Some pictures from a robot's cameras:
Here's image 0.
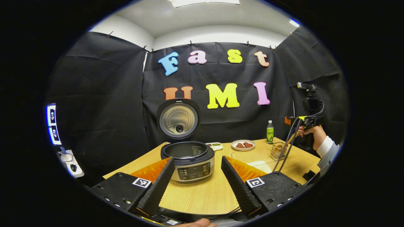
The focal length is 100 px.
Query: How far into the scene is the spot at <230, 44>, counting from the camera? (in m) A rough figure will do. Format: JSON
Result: {"value_m": 0.99}
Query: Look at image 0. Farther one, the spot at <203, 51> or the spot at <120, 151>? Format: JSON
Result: {"value": "spot at <203, 51>"}
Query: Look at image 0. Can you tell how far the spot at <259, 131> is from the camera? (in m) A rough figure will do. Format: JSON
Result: {"value_m": 0.92}
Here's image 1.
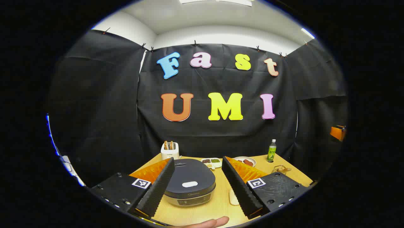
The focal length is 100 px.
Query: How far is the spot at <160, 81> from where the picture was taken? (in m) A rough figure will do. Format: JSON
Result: {"value_m": 0.91}
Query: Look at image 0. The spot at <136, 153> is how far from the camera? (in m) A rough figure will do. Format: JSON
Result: {"value_m": 0.80}
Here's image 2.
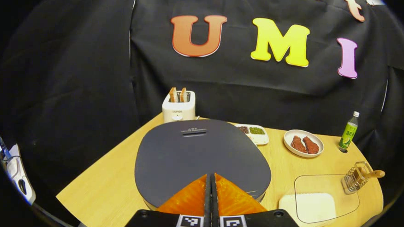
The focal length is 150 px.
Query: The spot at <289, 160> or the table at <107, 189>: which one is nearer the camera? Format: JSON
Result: {"value": "table at <107, 189>"}
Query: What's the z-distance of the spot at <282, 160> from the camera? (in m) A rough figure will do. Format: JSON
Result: {"value_m": 0.43}
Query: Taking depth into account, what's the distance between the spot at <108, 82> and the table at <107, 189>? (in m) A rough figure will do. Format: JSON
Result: {"value_m": 0.66}
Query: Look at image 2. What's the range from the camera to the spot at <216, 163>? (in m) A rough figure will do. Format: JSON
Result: {"value_m": 0.18}
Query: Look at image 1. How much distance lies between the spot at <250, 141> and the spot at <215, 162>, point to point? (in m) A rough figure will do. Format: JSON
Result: {"value_m": 0.43}
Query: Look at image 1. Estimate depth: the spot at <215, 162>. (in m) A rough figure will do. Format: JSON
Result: {"value_m": 0.67}
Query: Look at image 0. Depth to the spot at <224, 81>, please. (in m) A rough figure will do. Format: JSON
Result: {"value_m": 1.00}
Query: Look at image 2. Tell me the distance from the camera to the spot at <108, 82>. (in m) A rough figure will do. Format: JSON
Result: {"value_m": 0.71}
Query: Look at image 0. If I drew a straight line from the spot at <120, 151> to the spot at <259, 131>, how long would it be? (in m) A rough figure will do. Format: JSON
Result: {"value_m": 1.40}
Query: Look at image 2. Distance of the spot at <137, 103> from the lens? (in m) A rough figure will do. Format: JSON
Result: {"value_m": 0.91}
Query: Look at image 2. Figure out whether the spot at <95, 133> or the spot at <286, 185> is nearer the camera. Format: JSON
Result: {"value": "spot at <286, 185>"}
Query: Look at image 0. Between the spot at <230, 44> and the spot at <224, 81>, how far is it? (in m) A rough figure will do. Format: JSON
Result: {"value_m": 0.67}
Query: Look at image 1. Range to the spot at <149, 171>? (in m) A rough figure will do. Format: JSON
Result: {"value_m": 0.08}
